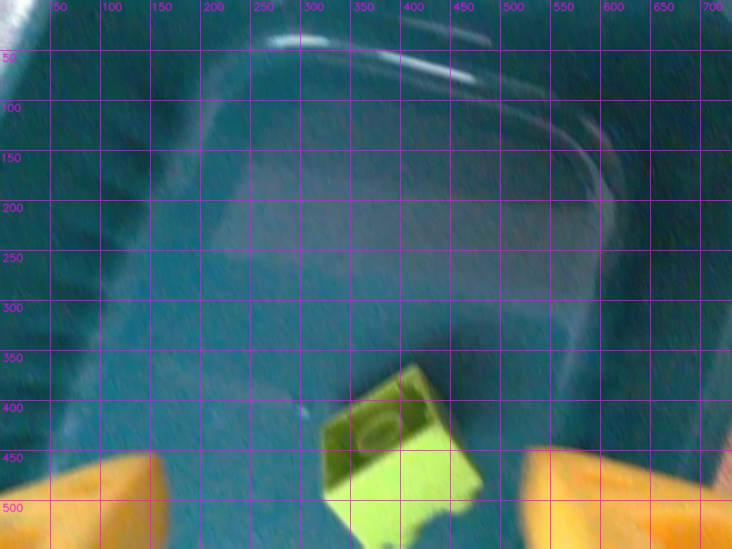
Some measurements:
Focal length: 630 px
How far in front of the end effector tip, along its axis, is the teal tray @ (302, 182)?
approximately 4.4 inches
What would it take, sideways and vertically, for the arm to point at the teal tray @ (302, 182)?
left by 0.4 inches, up by 0.3 inches
